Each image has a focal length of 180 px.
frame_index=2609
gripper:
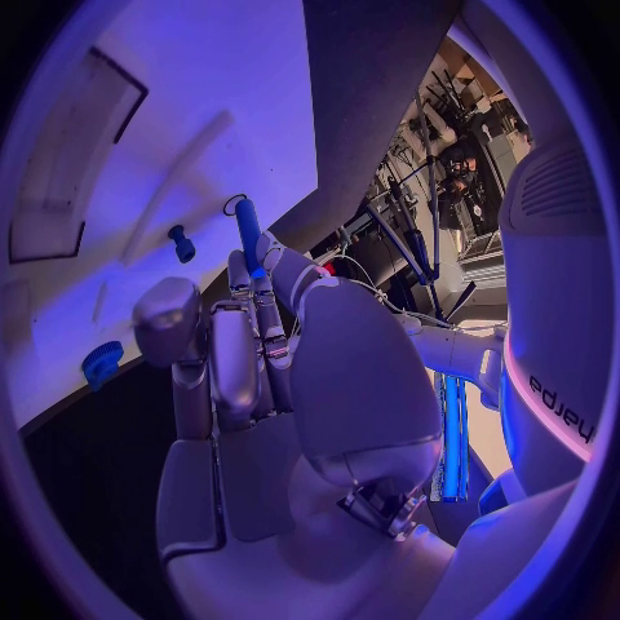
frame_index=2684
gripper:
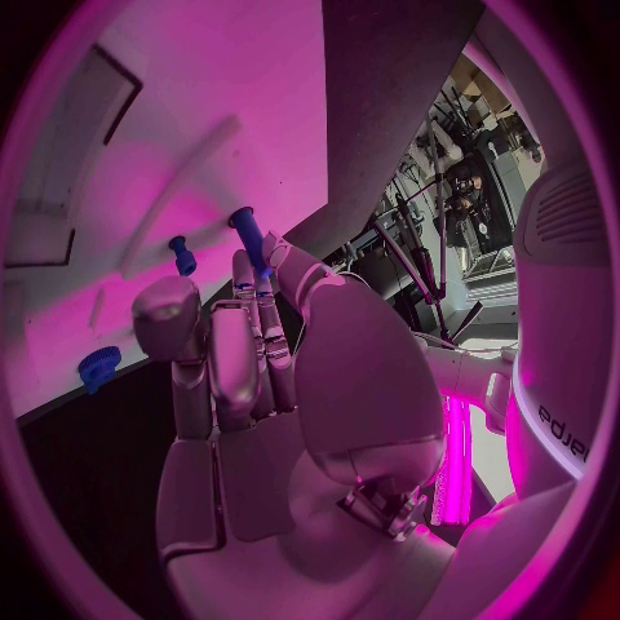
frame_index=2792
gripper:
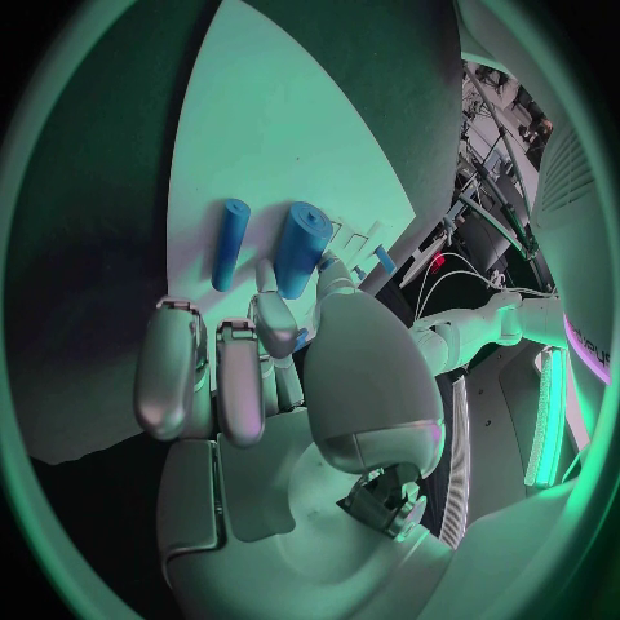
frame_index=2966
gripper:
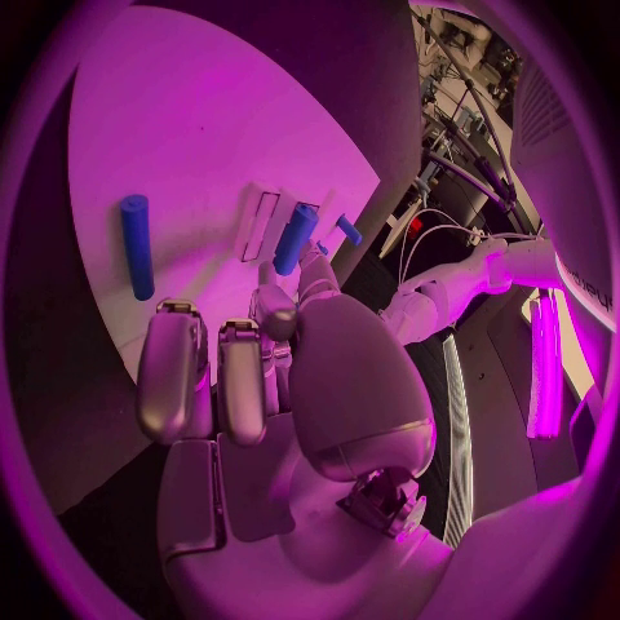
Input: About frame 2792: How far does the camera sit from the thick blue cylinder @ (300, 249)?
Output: Approximately 112 millimeters.
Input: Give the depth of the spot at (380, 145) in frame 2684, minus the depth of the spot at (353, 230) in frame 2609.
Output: -1101 millimeters.
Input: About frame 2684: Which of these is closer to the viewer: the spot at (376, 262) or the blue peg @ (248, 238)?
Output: The blue peg @ (248, 238).
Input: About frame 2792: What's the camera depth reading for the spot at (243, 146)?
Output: Approximately 68 millimeters.
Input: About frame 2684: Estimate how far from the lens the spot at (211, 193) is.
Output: Approximately 85 millimeters.
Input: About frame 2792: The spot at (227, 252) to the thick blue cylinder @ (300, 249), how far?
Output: Approximately 46 millimeters.
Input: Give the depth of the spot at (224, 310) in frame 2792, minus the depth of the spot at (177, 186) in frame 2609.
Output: 80 millimeters.
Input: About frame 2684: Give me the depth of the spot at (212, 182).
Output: Approximately 80 millimeters.
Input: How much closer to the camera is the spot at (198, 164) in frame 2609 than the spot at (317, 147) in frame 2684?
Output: 37 millimeters.
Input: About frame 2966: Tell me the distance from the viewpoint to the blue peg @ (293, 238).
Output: Approximately 154 millimeters.
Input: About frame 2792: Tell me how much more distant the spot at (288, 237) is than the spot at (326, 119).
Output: Approximately 34 millimeters.
